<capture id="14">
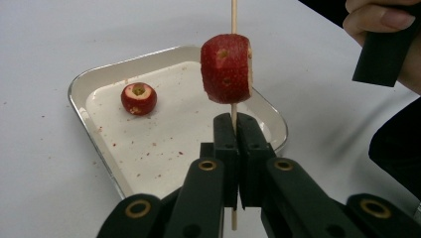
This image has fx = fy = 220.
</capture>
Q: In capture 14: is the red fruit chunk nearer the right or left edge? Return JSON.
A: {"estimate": "left"}
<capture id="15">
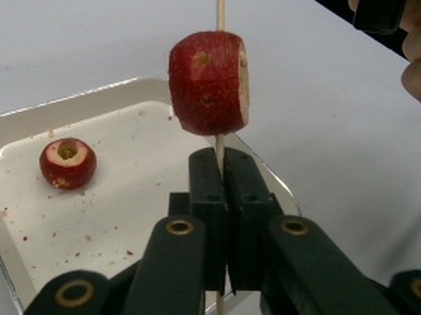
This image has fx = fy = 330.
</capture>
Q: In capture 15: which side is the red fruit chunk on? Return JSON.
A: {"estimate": "left"}
